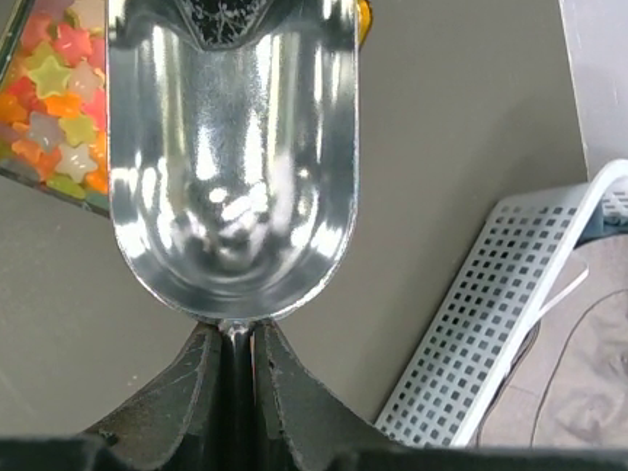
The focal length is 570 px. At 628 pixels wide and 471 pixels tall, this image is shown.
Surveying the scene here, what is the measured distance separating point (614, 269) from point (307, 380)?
456 millimetres

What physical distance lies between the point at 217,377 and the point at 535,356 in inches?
16.04

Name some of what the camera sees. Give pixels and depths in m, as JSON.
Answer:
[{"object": "metal scoop", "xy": [228, 118], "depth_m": 0.112}]

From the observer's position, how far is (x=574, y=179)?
22.88 inches

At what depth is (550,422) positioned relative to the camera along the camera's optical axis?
47.8cm

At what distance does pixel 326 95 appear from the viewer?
0.373 ft

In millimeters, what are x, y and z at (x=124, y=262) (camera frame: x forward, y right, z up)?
(336, -115, -16)

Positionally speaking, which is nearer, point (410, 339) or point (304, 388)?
point (304, 388)

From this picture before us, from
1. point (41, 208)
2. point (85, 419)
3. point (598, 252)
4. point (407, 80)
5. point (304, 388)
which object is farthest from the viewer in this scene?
point (598, 252)

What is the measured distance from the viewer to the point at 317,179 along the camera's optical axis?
0.390 feet

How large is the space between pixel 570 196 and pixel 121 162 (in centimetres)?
40.0

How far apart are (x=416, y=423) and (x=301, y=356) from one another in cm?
10.1

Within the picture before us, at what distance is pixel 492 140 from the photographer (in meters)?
0.502

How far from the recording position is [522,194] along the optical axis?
49.7 centimetres

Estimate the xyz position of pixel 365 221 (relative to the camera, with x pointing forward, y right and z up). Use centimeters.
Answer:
(43.8, 3.8, 1.0)

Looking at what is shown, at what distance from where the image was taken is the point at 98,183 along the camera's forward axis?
0.300m

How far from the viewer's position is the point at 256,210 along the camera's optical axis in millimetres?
117

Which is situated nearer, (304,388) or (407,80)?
(304,388)
